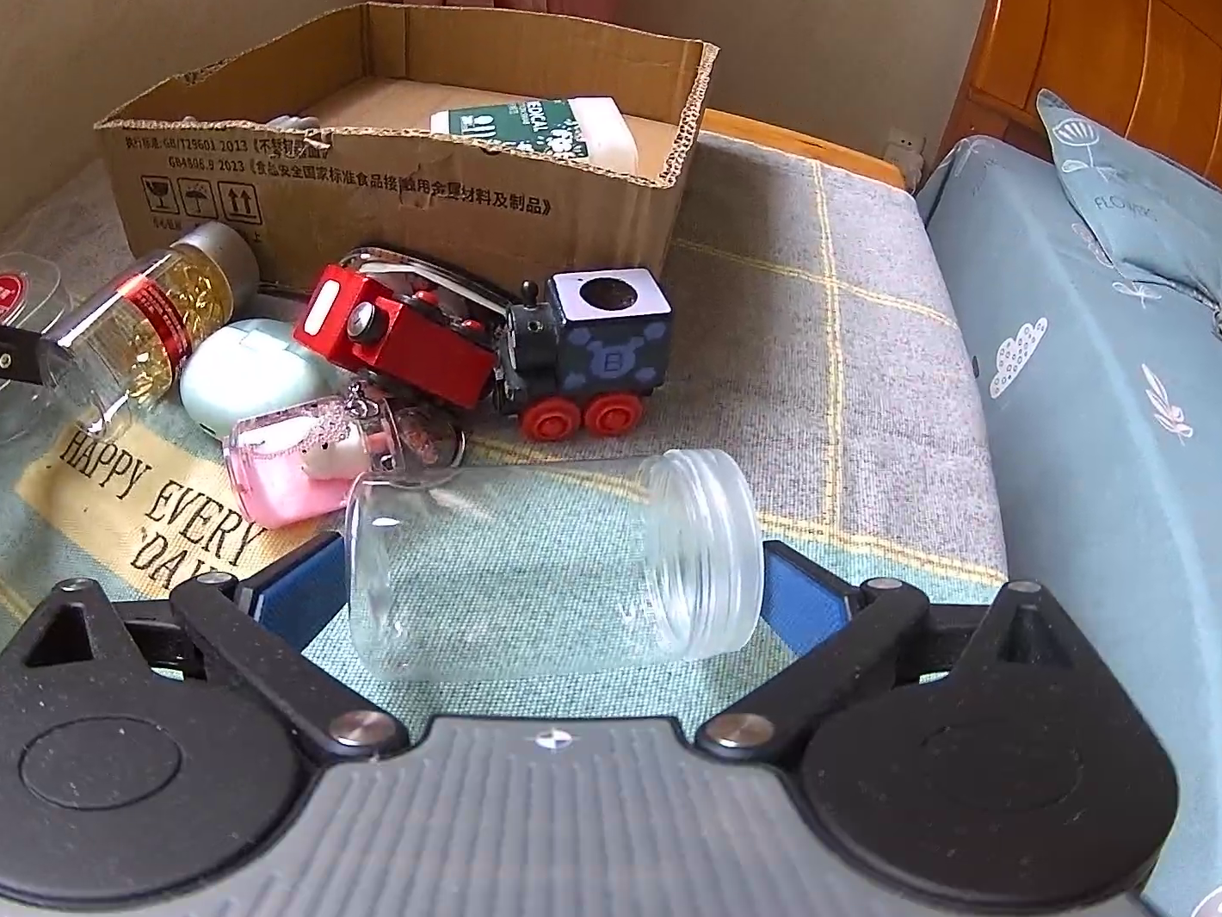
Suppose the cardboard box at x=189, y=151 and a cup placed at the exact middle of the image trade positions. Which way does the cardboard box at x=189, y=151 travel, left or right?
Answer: Right.
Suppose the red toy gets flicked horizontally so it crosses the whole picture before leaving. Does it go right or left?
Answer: Right.
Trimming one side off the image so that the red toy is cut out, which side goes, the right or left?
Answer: Left.
